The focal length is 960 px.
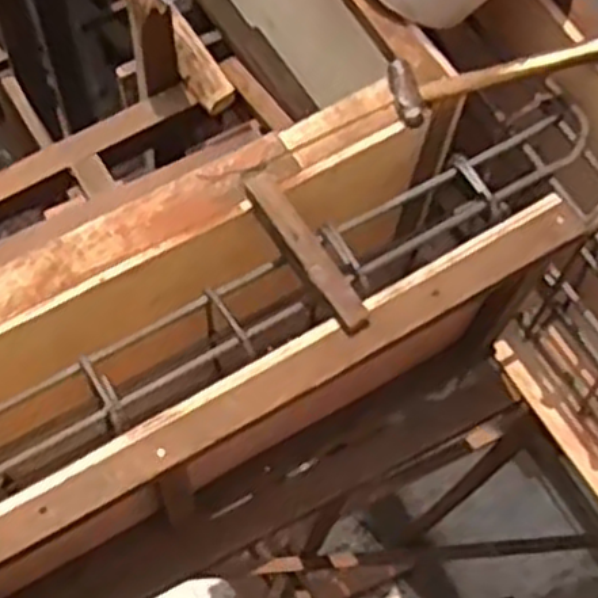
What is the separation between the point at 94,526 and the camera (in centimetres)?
123.4

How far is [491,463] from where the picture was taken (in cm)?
282.7

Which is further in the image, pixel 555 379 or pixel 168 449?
pixel 555 379

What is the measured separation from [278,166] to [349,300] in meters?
0.18

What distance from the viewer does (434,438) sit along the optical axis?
142.7 centimetres

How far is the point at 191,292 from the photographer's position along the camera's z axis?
1.14 meters

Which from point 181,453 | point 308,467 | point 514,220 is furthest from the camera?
point 308,467

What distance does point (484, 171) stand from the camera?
1.25 meters

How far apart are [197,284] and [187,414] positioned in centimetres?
21.6

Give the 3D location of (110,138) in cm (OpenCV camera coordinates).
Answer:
(-31.7, -26.8, 159.7)

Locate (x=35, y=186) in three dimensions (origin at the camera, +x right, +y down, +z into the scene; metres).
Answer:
(-0.434, -0.186, 1.559)

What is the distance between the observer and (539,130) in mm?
1219

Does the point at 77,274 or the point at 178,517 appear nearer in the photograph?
the point at 77,274

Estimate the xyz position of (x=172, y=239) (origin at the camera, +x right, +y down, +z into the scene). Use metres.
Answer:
(-0.138, -0.065, 1.044)

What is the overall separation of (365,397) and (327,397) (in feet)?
0.20

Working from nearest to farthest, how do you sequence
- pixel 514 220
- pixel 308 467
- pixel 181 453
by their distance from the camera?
pixel 181 453, pixel 514 220, pixel 308 467

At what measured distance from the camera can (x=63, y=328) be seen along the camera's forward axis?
1056 mm

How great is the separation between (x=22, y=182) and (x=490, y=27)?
2.553ft

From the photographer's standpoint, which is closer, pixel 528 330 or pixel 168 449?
pixel 168 449

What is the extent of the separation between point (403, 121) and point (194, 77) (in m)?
0.59

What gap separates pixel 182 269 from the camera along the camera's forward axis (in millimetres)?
1094

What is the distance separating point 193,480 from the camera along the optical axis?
4.183ft

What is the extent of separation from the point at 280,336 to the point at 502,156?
0.40m
